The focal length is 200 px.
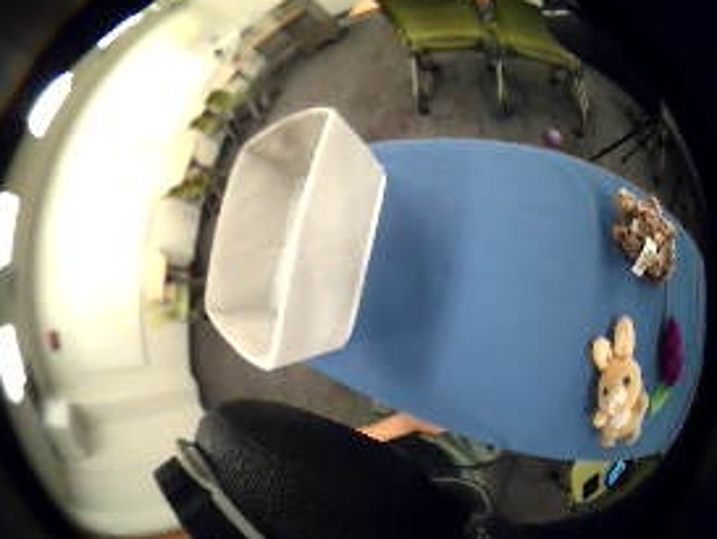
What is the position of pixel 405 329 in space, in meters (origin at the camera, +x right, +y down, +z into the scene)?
(0.075, 0.094, 0.312)

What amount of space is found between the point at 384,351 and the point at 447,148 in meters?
0.36

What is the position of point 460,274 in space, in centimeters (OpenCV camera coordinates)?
(15.0, 0.8, 28.7)

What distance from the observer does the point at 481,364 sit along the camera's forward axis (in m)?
0.26

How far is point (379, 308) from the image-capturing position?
0.33 m

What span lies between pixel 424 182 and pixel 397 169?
55 mm

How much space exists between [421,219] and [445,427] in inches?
13.08

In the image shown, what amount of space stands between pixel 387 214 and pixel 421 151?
0.13 m

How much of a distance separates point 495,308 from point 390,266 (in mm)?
171

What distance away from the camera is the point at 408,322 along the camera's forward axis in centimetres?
31.2

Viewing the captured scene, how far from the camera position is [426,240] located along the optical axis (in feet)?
1.03

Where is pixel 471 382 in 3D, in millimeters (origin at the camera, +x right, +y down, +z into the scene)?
(170, 163, 259)

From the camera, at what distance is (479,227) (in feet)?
0.92

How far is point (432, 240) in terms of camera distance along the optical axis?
309 mm

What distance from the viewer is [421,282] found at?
1.020ft

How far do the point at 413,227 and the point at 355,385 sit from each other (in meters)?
0.29

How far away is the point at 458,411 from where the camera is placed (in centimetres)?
25.7

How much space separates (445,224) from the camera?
303 mm
